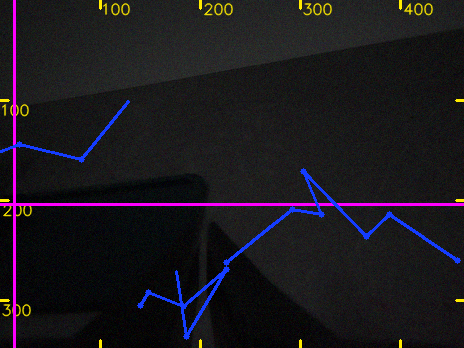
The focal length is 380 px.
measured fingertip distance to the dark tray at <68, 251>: 27.0cm
